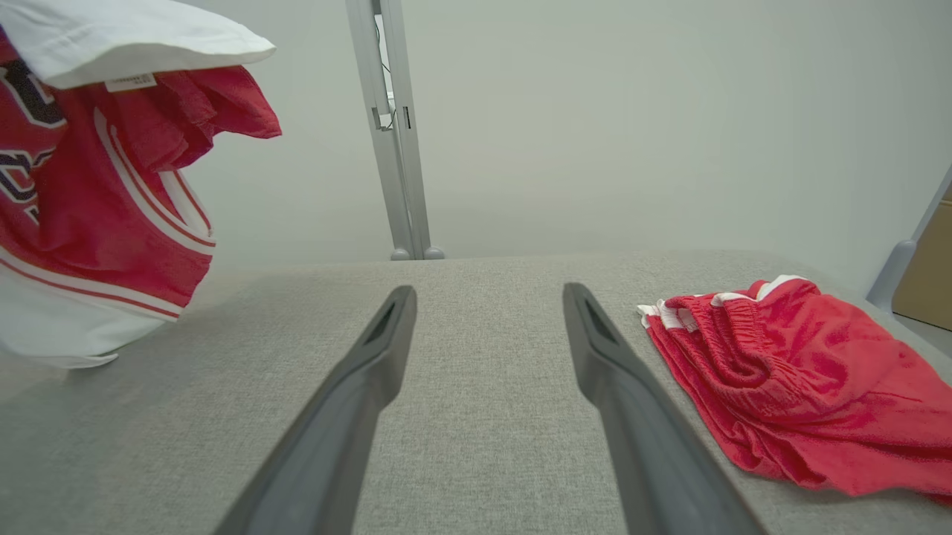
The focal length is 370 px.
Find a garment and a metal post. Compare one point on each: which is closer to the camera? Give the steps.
Garment: pixel (90, 201), depth ≈ 23.9 cm
Metal post: pixel (386, 134), depth ≈ 63.1 cm
Compare the depths: 23.9 < 63.1
Answer: garment
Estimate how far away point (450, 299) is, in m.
0.344
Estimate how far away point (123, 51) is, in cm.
18.5
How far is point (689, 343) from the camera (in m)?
0.252
